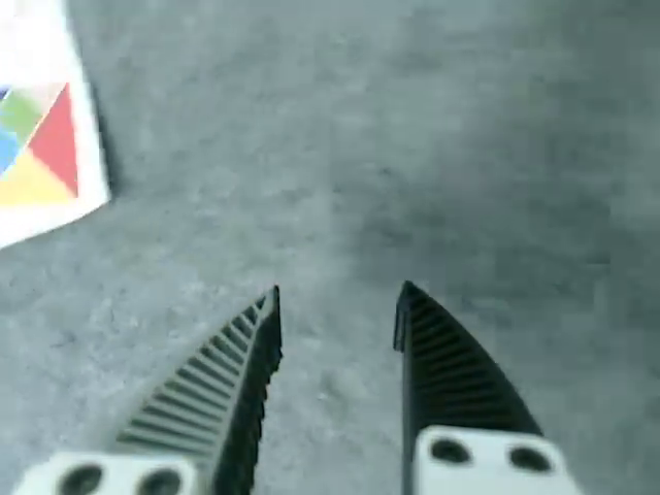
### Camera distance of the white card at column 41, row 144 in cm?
17.1 cm

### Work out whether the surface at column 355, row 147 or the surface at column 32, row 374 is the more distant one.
the surface at column 32, row 374

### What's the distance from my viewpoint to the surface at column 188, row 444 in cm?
7.8 cm

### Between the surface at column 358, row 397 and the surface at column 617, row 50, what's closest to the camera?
the surface at column 617, row 50

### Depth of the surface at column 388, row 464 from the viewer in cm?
17.8 cm

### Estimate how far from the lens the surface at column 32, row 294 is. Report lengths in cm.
18.3 cm

